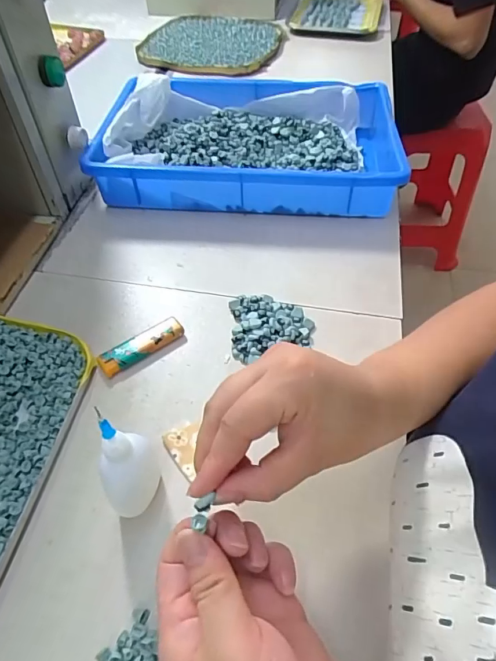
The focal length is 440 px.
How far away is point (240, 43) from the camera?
878 mm

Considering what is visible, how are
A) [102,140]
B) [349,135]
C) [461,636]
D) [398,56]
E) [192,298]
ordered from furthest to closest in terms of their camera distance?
[398,56]
[349,135]
[102,140]
[192,298]
[461,636]

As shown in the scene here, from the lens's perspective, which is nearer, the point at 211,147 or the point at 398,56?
the point at 211,147

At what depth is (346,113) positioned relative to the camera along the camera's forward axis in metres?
0.628

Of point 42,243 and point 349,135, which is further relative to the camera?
point 349,135

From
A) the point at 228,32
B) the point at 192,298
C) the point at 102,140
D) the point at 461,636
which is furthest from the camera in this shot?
the point at 228,32

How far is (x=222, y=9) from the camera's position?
1.072 metres

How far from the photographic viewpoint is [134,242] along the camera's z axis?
496 mm

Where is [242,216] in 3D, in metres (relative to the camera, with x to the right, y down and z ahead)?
(-0.007, -0.139, 0.529)

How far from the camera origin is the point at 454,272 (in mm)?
1616

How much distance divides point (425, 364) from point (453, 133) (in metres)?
1.274

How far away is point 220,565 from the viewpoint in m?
0.204

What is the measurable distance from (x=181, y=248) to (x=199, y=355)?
15.0cm

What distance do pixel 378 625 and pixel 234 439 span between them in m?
0.154

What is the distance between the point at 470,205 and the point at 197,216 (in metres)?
1.287

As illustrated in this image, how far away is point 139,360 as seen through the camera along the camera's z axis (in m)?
0.383

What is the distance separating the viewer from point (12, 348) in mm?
371

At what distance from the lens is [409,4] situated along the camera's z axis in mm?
1090

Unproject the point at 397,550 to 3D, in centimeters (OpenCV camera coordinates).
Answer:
(7.9, 11.6, 23.0)

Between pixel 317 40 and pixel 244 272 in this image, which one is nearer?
pixel 244 272

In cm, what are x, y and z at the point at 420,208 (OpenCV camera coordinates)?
(73.5, -51.8, 185.0)

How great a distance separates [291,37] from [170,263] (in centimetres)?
71.4

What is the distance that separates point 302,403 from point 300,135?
0.511m
